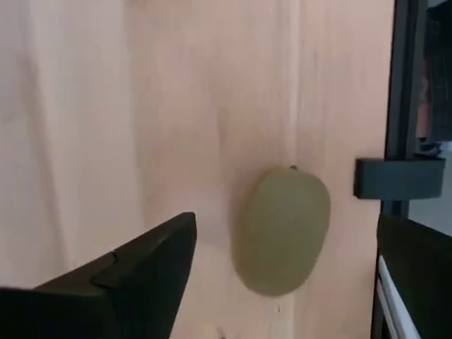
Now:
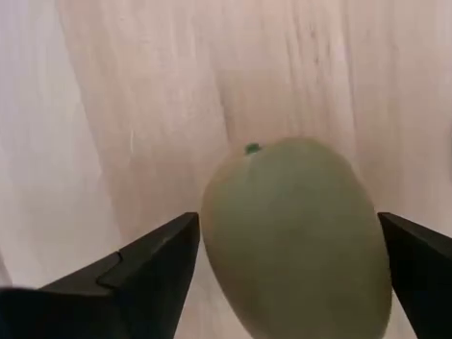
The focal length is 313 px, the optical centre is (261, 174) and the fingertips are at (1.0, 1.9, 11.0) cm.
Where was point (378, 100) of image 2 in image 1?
[312, 141]
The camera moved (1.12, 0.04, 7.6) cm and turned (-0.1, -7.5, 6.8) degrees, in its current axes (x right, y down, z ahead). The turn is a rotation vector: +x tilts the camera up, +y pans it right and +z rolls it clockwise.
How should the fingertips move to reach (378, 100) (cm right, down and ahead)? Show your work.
Same point in image 1: (312, 141)
Lens distortion: small
Without the rotation = (312, 141) rotated by (0.1, 7.5, -6.8) degrees = (351, 131)
Parallax in y = 131 - 100 = 31 px
Pixels from centre = 131 - 174 = -43 px
Depth = (focal length * move down - pixels from centre * move ahead) / parallax = (313 * 0.04 - (-43) * 7.6) / 31 = (12.52 - (-326.8)) / 31 = 339.32 / 31 = 10.9 cm
Right of the camera = (x - centre x) * depth / focal length = (378 - 261) * 10.9 / 313 = 4.1 cm
Down from the camera = (y - centre y) * depth / focal length = (100 - 174) * 10.9 / 313 = -2.6 cm
Offset = (right, down, depth) - fingertips = (4.1, -2.6, 10.9) - (1.0, 1.9, 11.0) = (3.1, -4.5, -0.1) cm
If I closed now, would that point be between the fingertips? no
